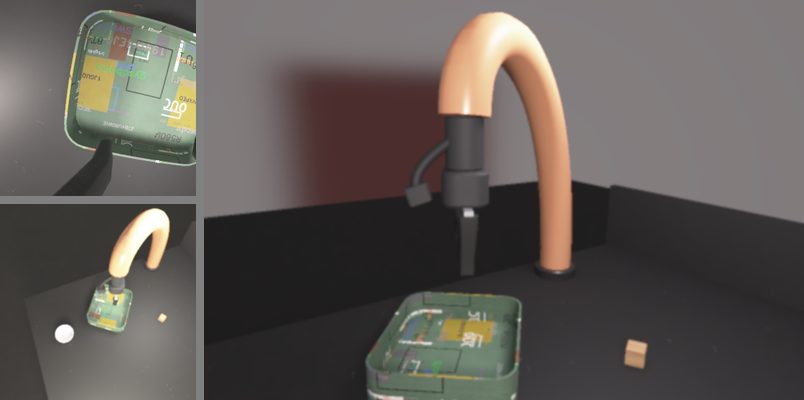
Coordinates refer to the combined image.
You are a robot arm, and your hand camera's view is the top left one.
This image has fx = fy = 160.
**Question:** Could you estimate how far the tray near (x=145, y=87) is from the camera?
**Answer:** 22.9 cm

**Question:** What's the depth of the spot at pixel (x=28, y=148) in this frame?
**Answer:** 29.5 cm

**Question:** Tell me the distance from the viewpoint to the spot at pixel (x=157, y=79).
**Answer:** 22.3 cm

